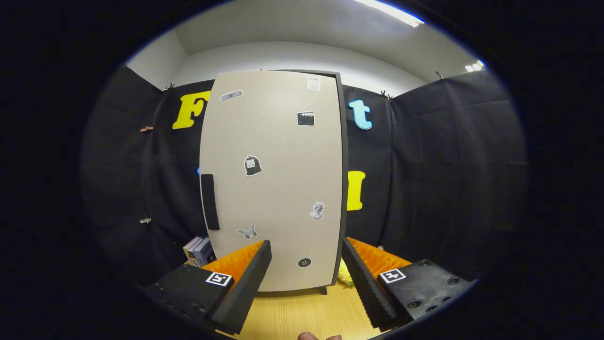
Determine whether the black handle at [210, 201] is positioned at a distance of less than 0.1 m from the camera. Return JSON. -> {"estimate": false}
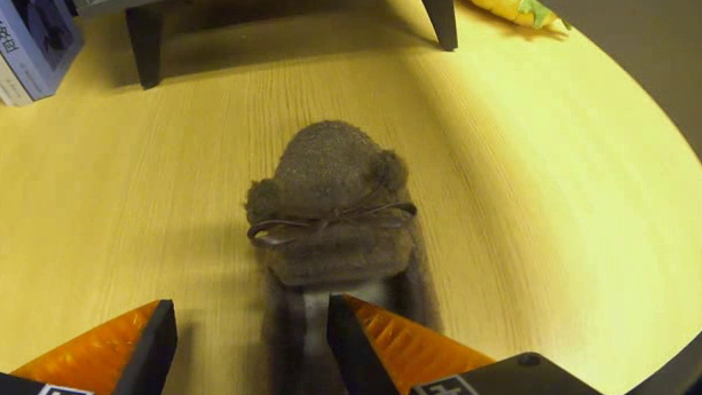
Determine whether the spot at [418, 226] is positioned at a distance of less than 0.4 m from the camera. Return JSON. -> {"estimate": true}
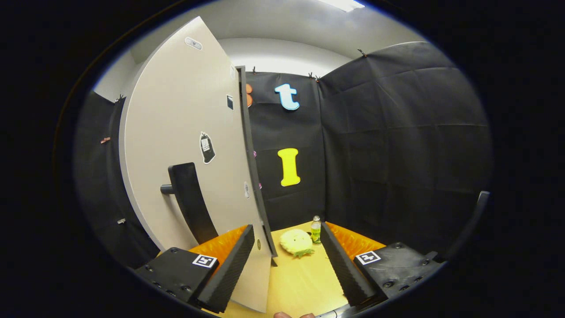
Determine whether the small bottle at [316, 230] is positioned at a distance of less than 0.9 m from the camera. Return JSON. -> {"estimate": true}
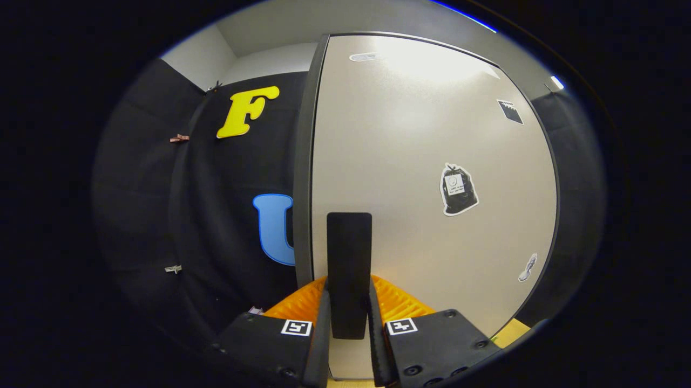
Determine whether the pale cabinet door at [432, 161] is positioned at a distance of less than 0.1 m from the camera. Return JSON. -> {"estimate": false}
